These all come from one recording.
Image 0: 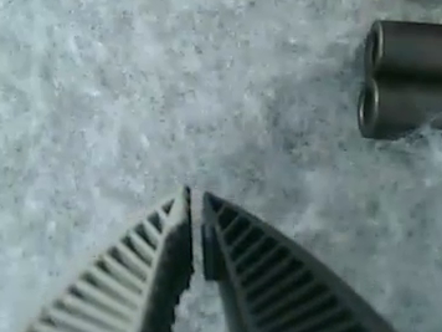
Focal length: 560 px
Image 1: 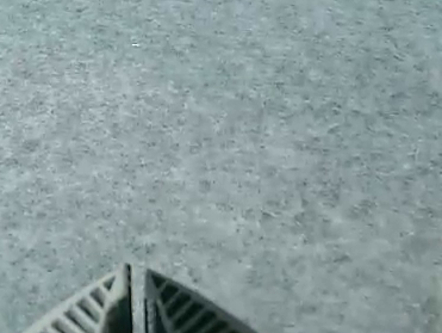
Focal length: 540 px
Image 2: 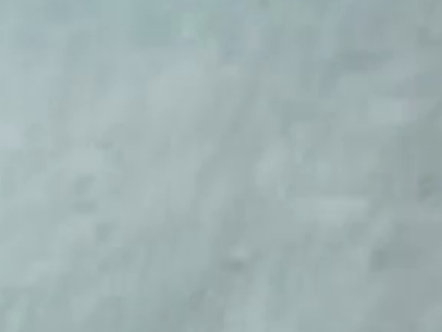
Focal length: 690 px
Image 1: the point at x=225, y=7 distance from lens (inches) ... 14.3
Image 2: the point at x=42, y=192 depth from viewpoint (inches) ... 10.9
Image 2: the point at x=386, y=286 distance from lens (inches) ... 8.3
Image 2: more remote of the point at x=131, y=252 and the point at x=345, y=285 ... point at x=131, y=252
